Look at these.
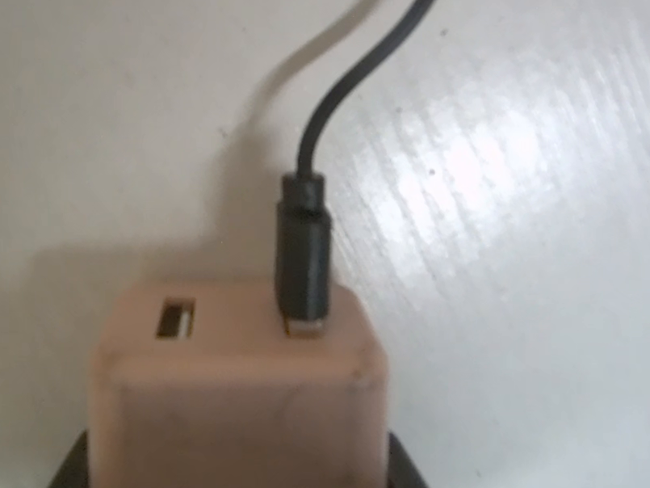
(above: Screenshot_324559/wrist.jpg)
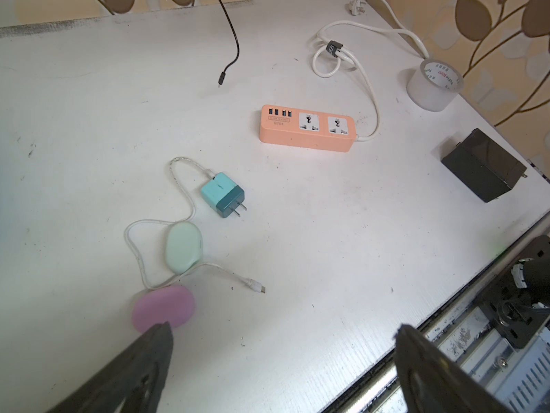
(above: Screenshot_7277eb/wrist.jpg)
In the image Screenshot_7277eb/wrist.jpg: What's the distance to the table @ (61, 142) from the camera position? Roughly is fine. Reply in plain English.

The distance from the camera to the table @ (61, 142) is 333 millimetres.

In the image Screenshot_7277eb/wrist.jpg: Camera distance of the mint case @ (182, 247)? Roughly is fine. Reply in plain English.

The camera depth at the mint case @ (182, 247) is 271 millimetres.

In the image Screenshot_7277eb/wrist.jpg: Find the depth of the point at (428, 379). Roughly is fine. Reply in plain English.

Looking through the camera, the point at (428, 379) is about 71 millimetres away.

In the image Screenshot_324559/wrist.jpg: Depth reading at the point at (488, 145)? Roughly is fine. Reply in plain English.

Looking through the camera, the point at (488, 145) is about 90 millimetres away.

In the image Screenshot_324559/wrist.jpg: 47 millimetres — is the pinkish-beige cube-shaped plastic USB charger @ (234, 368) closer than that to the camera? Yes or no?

No

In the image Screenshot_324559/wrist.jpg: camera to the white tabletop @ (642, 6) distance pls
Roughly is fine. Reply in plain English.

The white tabletop @ (642, 6) lies at roughly 86 millimetres from the camera.

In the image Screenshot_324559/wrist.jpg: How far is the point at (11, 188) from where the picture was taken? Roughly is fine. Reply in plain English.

The point at (11, 188) is at a depth of 79 millimetres.

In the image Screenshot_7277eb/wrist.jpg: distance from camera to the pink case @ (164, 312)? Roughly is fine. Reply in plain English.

In camera coordinates, the pink case @ (164, 312) has a depth of 243 millimetres.

